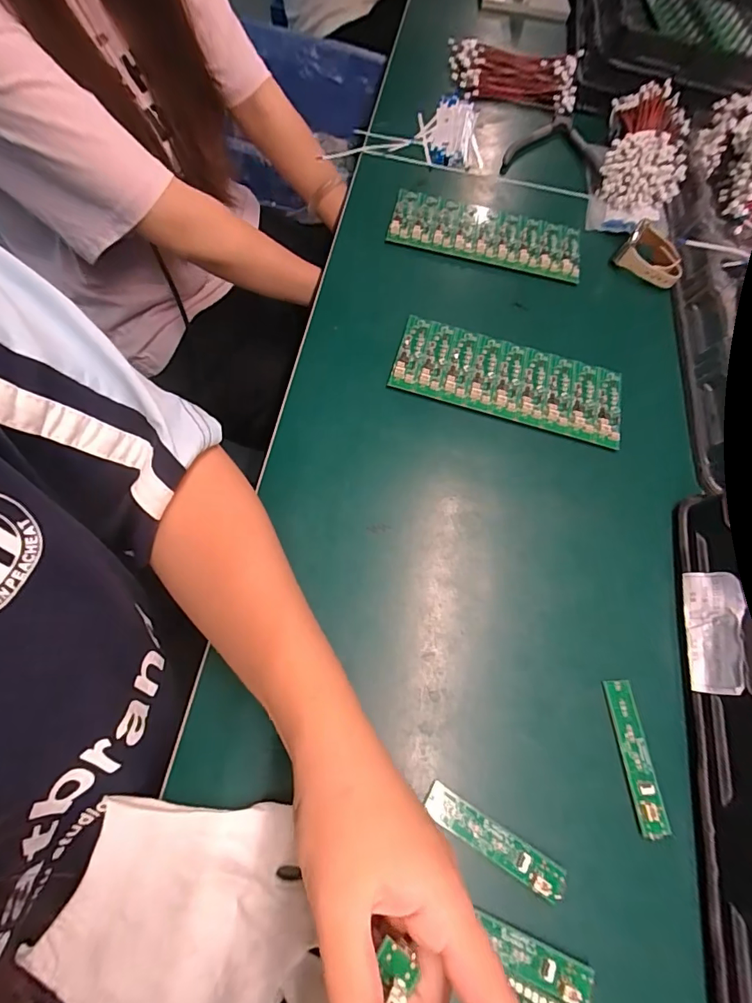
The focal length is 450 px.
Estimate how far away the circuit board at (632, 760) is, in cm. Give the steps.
Opposite edges: (613, 680), (658, 841)
Actual span ≈ 10.2 cm
Apparent span = √((658 − 613)² + (841 − 680)²) = 167 px
Distance = focal length × actual span / apparent span = 450 × 10.2 / 167 = 27.5 cm
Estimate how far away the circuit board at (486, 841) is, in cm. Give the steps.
Opposite edges: (426, 795), (565, 892)
Actual span ≈ 9.4 cm
Apparent span = √((565 − 426)² + (892 − 795)²) = 169 px
Distance = focal length × actual span / apparent span = 450 × 9.4 / 169 = 25.0 cm
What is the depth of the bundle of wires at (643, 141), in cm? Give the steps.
Opposite edges: (656, 82), (635, 218)
Actual span ≈ 15.5 cm
Apparent span = √((656 − 635)² + (218 − 82)²) = 138 px
Distance = focal length × actual span / apparent span = 450 × 15.5 / 138 = 50.5 cm
